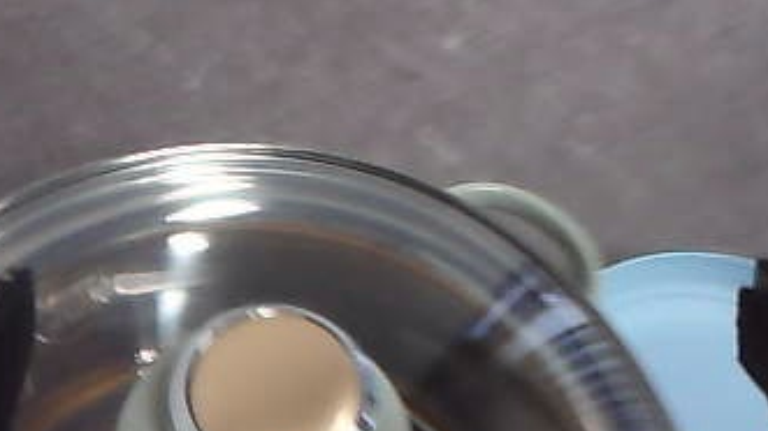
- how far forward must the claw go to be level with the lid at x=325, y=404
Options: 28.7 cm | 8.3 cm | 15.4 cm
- 8.3 cm
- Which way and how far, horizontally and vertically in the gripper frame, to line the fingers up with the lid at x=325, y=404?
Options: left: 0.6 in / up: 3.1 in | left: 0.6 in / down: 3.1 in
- left: 0.6 in / down: 3.1 in
